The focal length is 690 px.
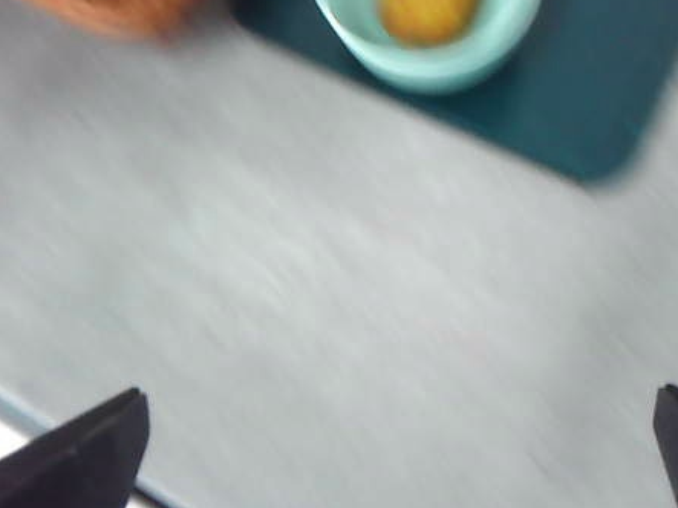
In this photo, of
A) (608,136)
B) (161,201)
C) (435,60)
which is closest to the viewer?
(435,60)

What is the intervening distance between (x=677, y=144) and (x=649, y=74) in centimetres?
4.5

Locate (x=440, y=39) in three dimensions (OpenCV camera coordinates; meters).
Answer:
(0.056, -0.121, 0.382)

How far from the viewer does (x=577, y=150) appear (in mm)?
382

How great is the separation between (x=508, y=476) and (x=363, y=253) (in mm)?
141

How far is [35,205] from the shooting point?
0.429m

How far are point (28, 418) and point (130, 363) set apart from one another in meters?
0.063

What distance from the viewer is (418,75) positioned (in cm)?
37.6

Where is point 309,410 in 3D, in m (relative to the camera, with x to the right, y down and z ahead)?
(-0.015, 0.083, 0.369)

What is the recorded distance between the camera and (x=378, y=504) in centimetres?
35.0

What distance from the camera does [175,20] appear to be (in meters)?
0.421

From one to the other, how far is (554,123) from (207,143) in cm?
20.6

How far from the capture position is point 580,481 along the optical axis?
33.8cm

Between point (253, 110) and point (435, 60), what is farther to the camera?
point (253, 110)

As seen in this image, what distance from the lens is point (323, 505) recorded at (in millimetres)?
355

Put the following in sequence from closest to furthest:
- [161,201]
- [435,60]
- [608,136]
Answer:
1. [435,60]
2. [608,136]
3. [161,201]

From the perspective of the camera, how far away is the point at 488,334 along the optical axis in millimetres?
366

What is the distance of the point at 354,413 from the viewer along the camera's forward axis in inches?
14.39

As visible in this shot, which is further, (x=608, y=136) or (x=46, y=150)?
(x=46, y=150)

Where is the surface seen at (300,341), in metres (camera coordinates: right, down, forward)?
(-0.021, 0.048, 0.381)

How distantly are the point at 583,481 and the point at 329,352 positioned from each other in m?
0.145

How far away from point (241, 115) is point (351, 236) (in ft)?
0.343

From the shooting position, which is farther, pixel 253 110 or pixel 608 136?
pixel 253 110
